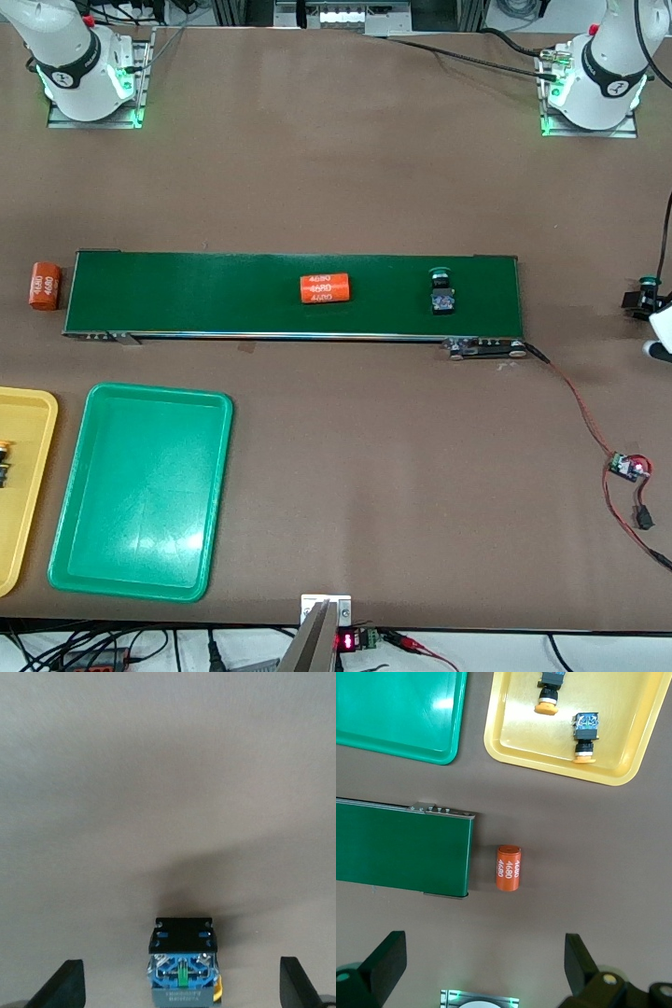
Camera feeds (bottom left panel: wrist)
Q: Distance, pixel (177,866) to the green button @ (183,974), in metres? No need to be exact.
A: 0.06
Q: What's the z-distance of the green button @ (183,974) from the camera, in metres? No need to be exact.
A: 0.17
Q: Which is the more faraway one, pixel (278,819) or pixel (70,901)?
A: pixel (70,901)
